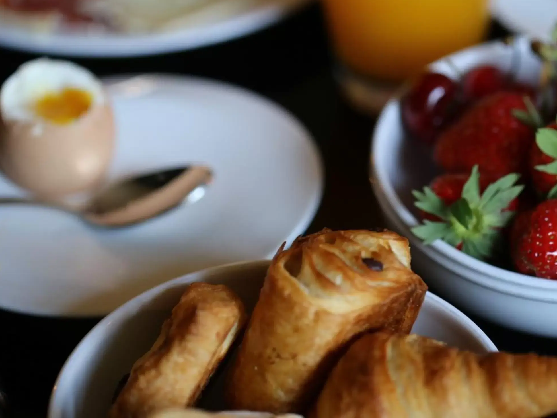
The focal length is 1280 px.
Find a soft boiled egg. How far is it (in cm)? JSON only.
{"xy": [52, 129], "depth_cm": 44.1}
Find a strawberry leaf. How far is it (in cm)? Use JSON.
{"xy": [469, 215], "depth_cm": 37.7}
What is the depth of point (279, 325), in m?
0.334
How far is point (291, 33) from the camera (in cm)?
54.3
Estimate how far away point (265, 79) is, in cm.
51.8
